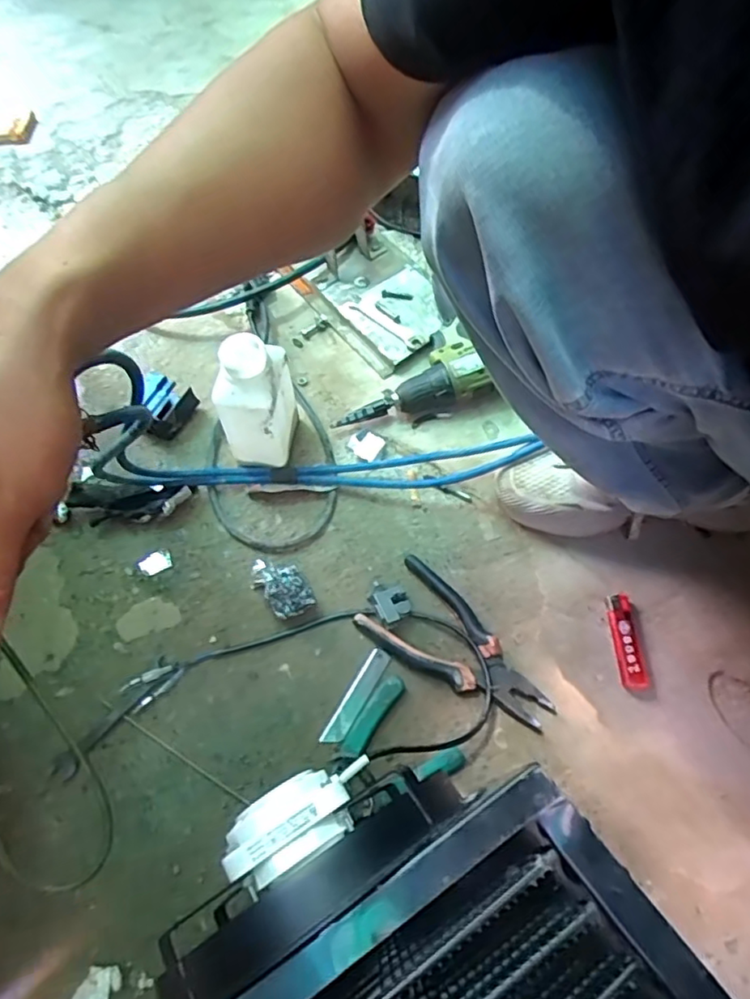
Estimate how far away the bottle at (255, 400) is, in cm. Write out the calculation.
Opposite edges: (252, 333), (252, 466)
Real size across the line of sight ≈ 13.9 cm
Size in the image = 466 − 333 = 133 px
Focal length ≈ 600 px
Distance = focal length × real size ÷ size in the image = 600 × 13.9 ÷ 133 = 62.7 cm
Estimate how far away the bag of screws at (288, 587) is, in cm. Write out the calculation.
Opposite edges: (259, 558), (302, 618)
Real size across the line of sight ≈ 7.3 cm
Size in the image = √((302 − 259)² + (618 − 558)²) = 74 px
Distance = focal length × real size ÷ size in the image = 600 × 7.3 ÷ 74 = 59.2 cm
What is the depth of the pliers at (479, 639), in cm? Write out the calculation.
Opposite edges: (354, 618), (555, 712)
Real size across the line of sight ≈ 21.0 cm
Size in the image = √((555 − 354)² + (712 − 618)²) = 222 px
Distance = focal length × real size ÷ size in the image = 600 × 21.0 ÷ 222 = 56.8 cm
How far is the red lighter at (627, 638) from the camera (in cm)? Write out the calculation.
Opposite edges: (616, 593), (640, 695)
Real size across the line of sight ≈ 10.0 cm
Size in the image = √((640 − 616)² + (695 − 593)²) = 105 px
Distance = focal length × real size ÷ size in the image = 600 × 10.0 ÷ 105 = 57.1 cm
